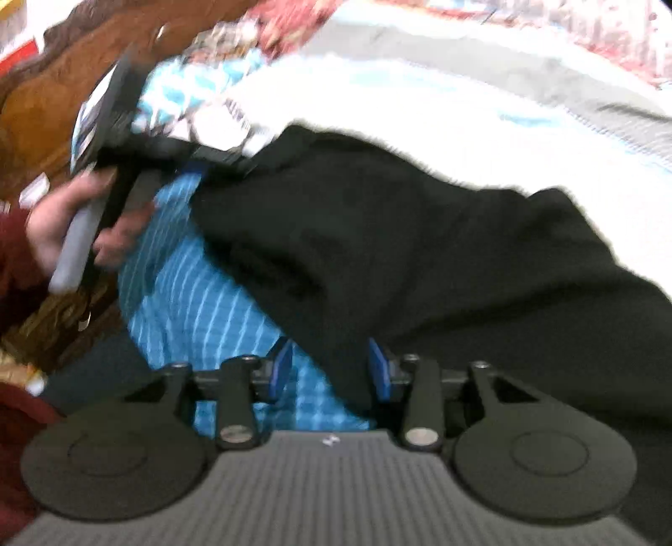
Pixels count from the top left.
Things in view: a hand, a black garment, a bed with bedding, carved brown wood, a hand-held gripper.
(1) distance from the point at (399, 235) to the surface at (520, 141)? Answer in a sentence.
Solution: It comes to 29.6 centimeters.
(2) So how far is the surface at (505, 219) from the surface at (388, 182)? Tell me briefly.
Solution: Approximately 9.5 centimeters.
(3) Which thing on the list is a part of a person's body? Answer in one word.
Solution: Hand
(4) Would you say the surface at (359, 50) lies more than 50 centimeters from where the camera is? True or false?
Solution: True.
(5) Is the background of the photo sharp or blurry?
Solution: The background is rather blurry, with soft edges and little fine detail.
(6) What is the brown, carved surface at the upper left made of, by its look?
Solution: Carved wood
